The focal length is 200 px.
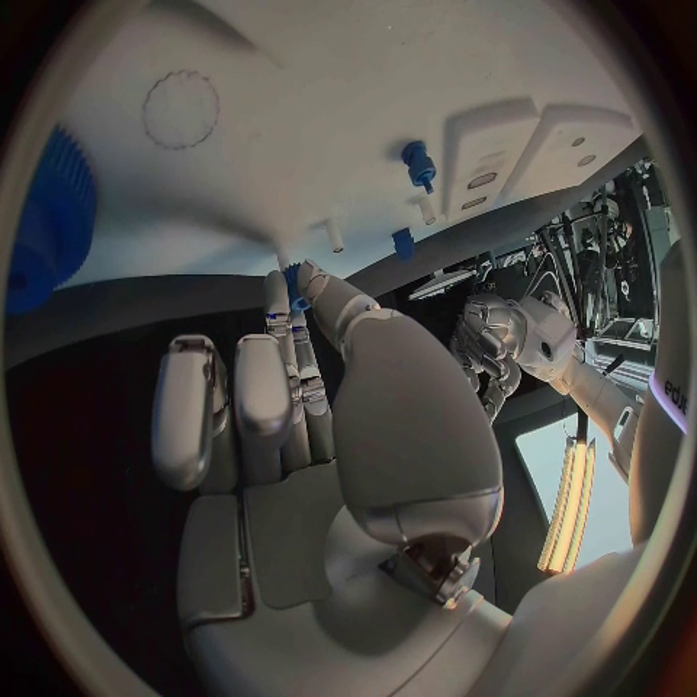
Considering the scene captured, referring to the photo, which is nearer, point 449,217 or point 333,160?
point 333,160

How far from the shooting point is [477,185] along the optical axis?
0.10m

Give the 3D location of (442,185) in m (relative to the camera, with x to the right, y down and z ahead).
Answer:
(0.072, -0.095, 0.113)

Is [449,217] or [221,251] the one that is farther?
[449,217]

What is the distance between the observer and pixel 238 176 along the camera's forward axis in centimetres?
6.2

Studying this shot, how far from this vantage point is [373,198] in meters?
0.12

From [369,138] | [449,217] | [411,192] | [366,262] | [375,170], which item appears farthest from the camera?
[366,262]

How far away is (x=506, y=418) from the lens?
84.88 inches

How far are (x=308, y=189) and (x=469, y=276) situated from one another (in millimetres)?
1704

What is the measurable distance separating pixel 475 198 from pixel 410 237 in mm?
71

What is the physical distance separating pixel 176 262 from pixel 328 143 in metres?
0.10

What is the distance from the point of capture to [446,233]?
0.811 ft

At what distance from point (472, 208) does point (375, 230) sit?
0.10 metres

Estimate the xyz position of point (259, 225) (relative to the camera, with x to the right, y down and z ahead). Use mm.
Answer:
(-49, -58, 100)

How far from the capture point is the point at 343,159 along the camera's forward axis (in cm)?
7.6

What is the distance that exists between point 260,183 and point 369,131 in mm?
52

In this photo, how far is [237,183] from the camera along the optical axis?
66 mm

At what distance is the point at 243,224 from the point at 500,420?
128.07 inches

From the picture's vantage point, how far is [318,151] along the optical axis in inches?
2.67

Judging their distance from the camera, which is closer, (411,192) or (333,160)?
(333,160)

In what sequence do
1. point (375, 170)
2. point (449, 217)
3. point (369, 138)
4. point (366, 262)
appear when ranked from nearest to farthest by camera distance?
point (369, 138)
point (375, 170)
point (449, 217)
point (366, 262)

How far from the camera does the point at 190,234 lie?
0.08m

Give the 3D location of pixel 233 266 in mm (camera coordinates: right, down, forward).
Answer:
(-82, -49, 127)
